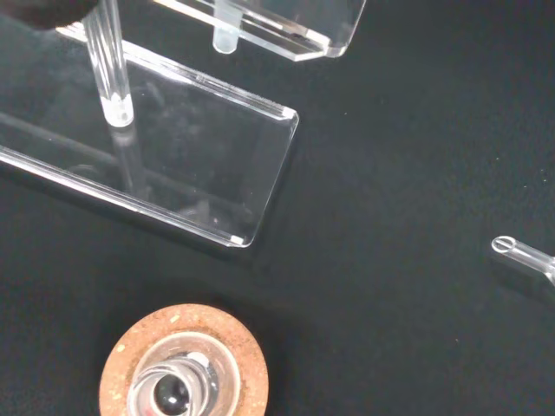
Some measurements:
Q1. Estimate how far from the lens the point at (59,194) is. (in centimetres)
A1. 29.6cm

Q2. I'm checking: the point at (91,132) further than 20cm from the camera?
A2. yes

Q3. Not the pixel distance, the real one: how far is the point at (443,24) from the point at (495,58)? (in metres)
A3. 0.044m

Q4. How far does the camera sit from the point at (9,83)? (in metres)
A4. 0.310m

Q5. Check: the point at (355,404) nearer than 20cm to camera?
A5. no

